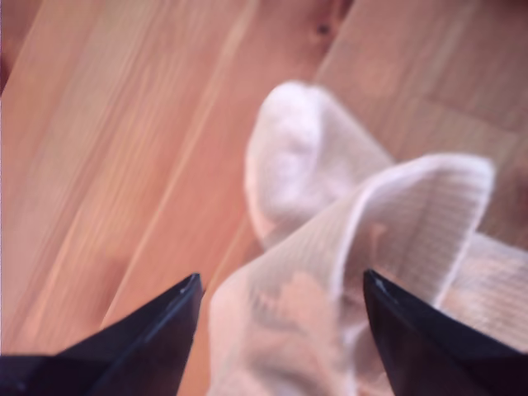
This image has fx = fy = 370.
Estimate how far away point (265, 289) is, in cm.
15.1
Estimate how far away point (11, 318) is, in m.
0.24
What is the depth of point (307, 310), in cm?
13.3
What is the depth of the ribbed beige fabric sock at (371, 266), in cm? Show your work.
Physical size ≈ 9.9 cm
Opposite edges: (262, 240), (497, 296)
Size in pixels = √((497 − 262)² + (296 − 240)²) = 242 px
Depth = focal length × physical size ÷ size in pixels = 370 × 9.9 ÷ 242 = 15.1 cm
